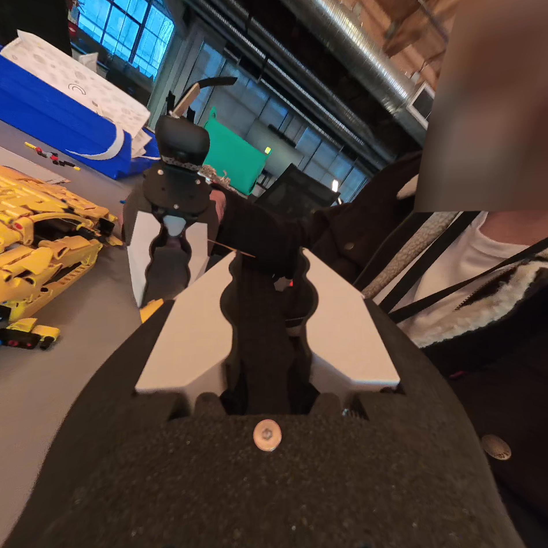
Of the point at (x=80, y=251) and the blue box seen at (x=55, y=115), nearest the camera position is the point at (x=80, y=251).
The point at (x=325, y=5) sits 2645 mm from the camera.
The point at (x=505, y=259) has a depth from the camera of 221 mm.
